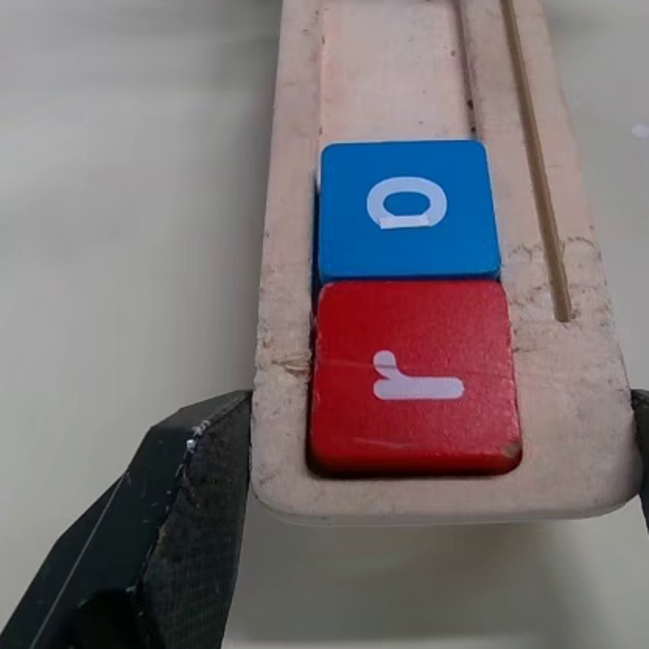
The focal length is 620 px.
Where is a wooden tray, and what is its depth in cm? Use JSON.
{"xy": [377, 64], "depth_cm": 13.5}
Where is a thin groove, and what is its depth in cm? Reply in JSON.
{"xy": [536, 162], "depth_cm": 11.9}
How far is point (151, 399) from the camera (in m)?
0.12
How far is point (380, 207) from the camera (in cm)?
10.6
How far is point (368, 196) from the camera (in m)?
0.11
